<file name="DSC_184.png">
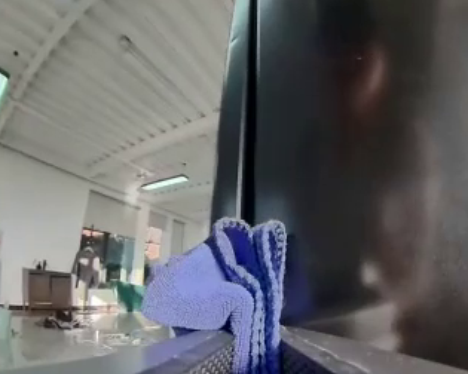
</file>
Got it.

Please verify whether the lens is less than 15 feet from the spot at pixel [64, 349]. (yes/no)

Yes

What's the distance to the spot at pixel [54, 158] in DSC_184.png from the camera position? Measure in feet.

The camera is 13 feet from the spot at pixel [54, 158] in DSC_184.png.

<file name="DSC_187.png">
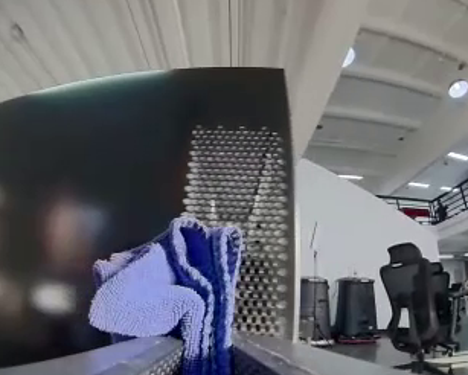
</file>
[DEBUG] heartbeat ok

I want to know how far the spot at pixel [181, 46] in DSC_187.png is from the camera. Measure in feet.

Close to 6 feet.

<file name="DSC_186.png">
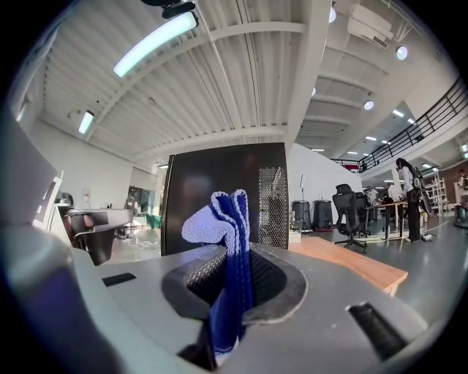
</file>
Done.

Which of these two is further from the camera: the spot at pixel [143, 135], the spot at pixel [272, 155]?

That's the spot at pixel [143, 135].

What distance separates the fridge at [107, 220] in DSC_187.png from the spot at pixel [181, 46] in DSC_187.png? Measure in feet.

It's about 7 feet.

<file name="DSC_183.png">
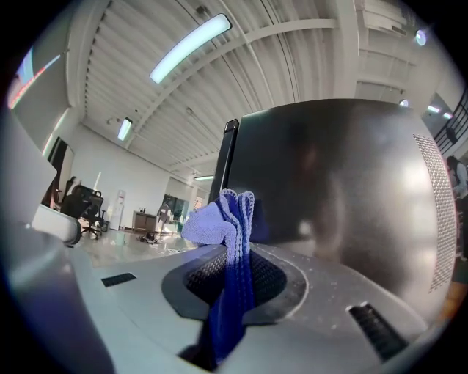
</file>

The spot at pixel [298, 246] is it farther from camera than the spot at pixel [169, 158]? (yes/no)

No

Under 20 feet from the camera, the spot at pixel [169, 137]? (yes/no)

Yes

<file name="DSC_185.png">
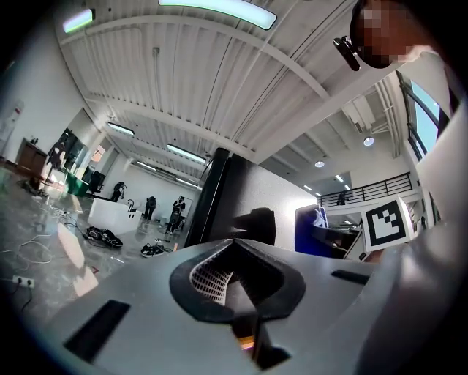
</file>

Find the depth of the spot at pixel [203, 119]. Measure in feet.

I'd say 7 feet.

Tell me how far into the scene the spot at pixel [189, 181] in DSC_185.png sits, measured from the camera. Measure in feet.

Estimated at 16 feet.

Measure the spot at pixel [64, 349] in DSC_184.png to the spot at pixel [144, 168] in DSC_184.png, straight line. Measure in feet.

Roughly 11 feet.

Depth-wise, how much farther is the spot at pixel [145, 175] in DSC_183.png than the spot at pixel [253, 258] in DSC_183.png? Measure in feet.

The gap is 12 feet.

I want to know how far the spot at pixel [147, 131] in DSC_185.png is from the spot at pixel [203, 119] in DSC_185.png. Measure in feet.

The distance is about 7 feet.

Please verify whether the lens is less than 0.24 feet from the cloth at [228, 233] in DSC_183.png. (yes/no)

No

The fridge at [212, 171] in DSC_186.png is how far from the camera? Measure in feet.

Approximately 1 foot.

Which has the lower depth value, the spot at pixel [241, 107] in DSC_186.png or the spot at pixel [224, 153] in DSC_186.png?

The closer one is the spot at pixel [224, 153] in DSC_186.png.

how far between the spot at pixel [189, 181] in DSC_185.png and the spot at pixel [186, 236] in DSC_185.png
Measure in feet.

16 feet

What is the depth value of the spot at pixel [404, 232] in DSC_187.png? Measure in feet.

About 14 feet from the camera.

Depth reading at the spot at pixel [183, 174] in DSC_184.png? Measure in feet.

The spot at pixel [183, 174] in DSC_184.png sits about 15 feet away.

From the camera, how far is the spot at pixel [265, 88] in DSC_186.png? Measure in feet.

Maybe 5 feet.

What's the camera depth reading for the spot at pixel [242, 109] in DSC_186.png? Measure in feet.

It's roughly 6 feet from the lens.

